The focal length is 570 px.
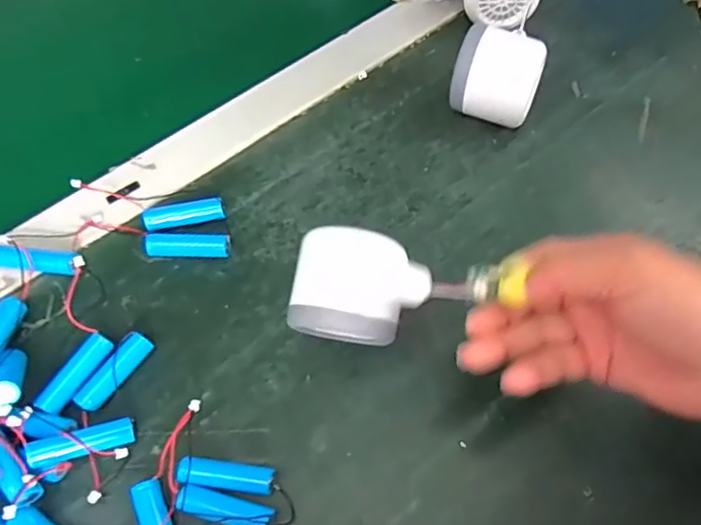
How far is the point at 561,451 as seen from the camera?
30.5cm

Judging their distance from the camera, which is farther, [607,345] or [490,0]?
[490,0]

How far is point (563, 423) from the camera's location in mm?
314

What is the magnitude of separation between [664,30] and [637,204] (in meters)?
0.175

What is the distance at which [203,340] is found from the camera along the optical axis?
0.358 metres

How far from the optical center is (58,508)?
313mm

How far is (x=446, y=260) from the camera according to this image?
1.225 ft

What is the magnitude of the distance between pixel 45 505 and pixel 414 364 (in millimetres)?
214

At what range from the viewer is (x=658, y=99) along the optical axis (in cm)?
42.3

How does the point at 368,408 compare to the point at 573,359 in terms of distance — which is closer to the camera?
the point at 573,359

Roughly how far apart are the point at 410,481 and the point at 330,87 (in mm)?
296

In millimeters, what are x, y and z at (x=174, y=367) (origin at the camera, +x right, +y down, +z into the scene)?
(-104, 64, 351)

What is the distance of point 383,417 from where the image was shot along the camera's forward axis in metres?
0.326

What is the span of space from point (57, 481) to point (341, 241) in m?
0.200

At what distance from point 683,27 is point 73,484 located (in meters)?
0.548

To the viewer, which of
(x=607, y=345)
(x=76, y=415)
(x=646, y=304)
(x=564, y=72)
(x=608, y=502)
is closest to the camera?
(x=646, y=304)

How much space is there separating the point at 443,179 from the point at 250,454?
22.3 cm

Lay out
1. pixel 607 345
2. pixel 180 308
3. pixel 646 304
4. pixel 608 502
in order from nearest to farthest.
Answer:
pixel 646 304 < pixel 607 345 < pixel 608 502 < pixel 180 308

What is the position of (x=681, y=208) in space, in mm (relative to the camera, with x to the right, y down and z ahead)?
(232, -38, 379)

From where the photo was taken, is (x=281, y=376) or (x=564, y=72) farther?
(x=564, y=72)

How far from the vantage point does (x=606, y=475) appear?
29.8 cm

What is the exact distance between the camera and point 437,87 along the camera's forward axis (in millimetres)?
440

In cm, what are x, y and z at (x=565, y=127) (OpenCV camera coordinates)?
(16.0, -10.0, 41.7)
